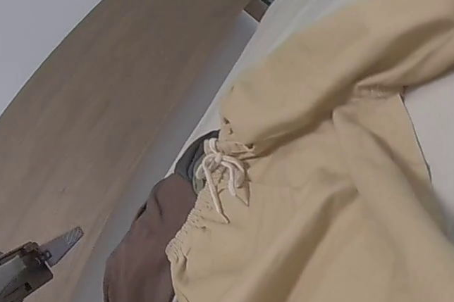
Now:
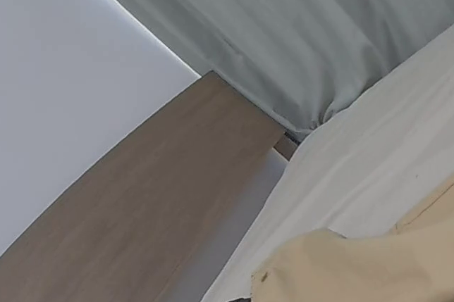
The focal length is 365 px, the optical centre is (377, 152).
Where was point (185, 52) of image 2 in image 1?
out of view
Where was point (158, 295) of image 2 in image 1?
[139, 155]
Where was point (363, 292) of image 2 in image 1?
[315, 69]
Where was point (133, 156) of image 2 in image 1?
[104, 25]
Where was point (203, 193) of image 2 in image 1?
[176, 55]
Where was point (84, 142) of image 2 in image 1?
[53, 18]
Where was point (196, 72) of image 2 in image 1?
out of view
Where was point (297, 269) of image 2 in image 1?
[260, 78]
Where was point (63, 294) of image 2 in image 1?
[47, 164]
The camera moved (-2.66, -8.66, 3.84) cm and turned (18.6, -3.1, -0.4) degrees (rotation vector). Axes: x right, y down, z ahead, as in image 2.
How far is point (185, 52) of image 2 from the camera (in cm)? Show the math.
Same point in image 1: out of view, so can't triangulate
Depth by eye ~ 131.2 cm
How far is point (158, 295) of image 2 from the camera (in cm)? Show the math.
Same point in image 1: (139, 155)
Lens distortion: too large to triangulate
Depth by eye ~ 85.5 cm
